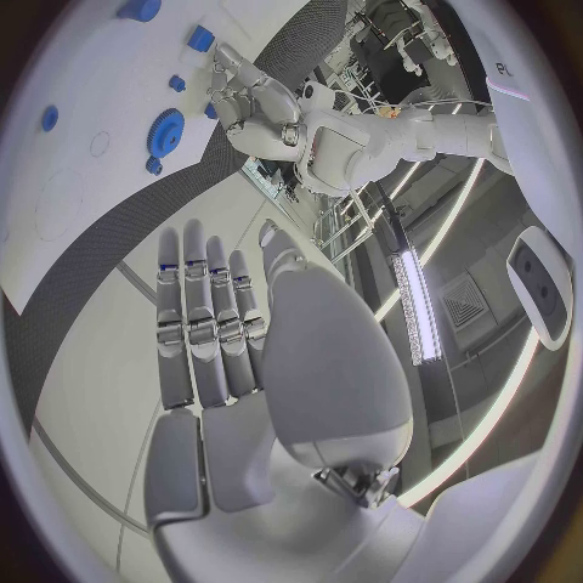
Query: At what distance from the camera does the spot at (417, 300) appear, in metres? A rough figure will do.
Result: about 0.48 metres
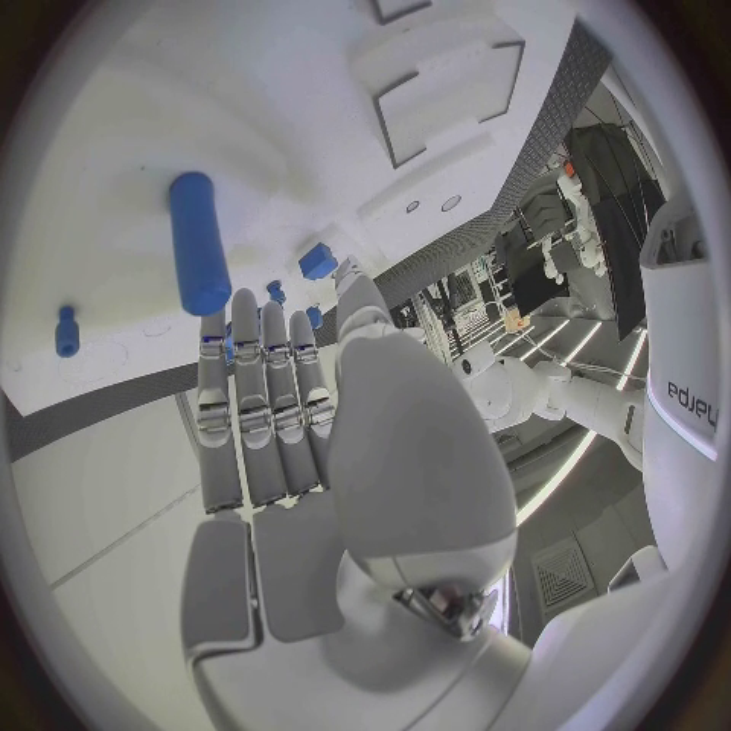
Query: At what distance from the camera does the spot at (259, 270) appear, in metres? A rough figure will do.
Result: about 0.14 metres
